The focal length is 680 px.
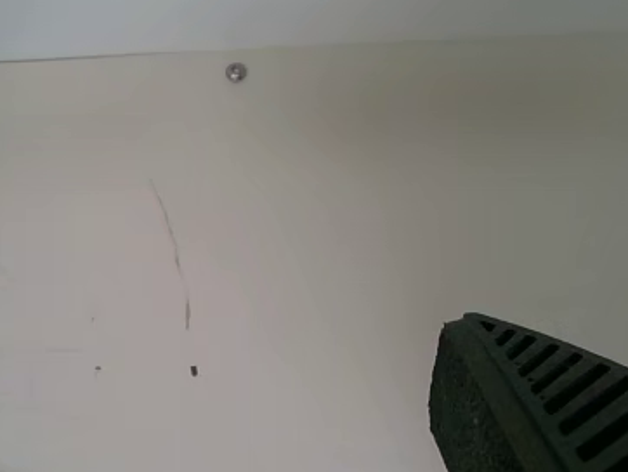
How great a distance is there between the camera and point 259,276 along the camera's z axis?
432 millimetres

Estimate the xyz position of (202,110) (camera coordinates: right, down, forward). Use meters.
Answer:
(-0.079, -0.087, 0.471)

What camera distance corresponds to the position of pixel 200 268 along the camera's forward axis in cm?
42.9

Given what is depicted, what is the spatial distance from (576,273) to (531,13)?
182 mm

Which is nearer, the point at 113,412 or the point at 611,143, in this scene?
the point at 113,412

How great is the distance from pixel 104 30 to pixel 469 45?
261 mm

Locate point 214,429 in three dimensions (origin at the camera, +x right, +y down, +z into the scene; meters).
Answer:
(-0.060, 0.115, 0.393)

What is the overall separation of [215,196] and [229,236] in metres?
0.03

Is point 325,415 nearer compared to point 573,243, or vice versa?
point 325,415

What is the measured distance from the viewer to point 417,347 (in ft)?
1.41

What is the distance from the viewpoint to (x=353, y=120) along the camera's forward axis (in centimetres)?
48.4

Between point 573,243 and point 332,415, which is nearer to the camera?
point 332,415

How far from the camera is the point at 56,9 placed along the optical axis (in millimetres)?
420

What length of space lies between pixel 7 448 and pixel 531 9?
444 mm

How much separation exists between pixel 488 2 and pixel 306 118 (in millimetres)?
143

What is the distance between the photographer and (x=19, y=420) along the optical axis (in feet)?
1.24

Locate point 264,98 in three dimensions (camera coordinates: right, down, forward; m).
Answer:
(-0.036, -0.096, 0.481)

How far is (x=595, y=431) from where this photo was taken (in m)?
0.09

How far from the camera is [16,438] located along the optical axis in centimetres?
37.4

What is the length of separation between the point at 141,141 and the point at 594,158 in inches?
12.36

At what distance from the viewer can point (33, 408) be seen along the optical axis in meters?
0.38
